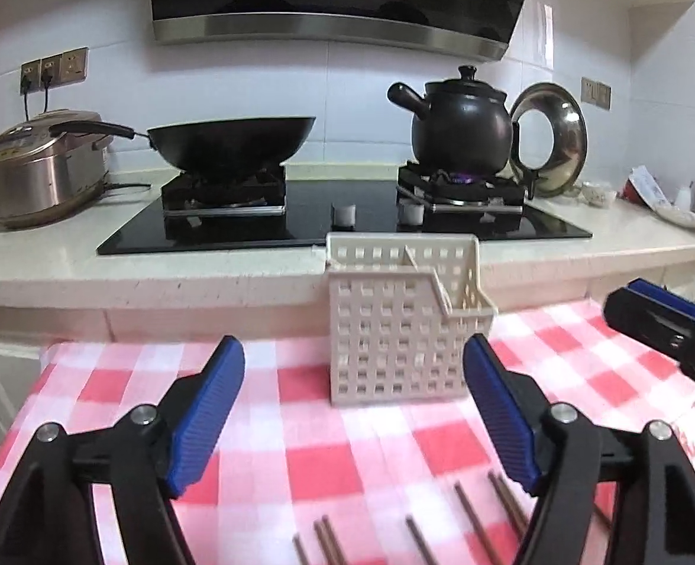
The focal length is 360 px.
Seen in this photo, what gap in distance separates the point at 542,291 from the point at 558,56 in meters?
0.946

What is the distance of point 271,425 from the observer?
312 mm

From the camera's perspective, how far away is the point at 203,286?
0.373 meters

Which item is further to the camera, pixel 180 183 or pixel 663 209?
pixel 663 209

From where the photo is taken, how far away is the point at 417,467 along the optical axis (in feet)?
0.894

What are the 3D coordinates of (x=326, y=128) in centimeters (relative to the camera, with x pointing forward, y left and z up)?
(88.7, 5.7, 39.6)

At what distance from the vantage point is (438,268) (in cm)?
36.5

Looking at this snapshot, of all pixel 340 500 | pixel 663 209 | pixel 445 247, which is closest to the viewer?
pixel 340 500

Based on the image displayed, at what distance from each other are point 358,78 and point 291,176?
12.37 inches

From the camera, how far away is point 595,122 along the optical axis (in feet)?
3.339

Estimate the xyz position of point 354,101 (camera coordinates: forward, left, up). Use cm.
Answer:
(86.8, -1.7, 46.9)

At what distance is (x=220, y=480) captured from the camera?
250 mm

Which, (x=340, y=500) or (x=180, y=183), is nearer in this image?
(x=340, y=500)

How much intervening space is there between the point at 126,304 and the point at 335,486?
296 millimetres

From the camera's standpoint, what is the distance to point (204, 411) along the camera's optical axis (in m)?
0.089

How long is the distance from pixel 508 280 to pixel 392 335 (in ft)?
0.766

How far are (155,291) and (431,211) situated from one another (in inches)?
18.57

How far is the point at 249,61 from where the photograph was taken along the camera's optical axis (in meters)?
0.771

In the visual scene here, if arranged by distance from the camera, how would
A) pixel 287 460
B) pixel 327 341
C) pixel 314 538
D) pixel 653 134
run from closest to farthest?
pixel 314 538 → pixel 287 460 → pixel 327 341 → pixel 653 134

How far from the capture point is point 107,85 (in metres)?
0.706

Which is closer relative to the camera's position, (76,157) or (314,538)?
(314,538)

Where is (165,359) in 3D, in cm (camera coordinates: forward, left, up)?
(38.3, 21.1, -9.3)

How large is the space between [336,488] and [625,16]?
1741mm
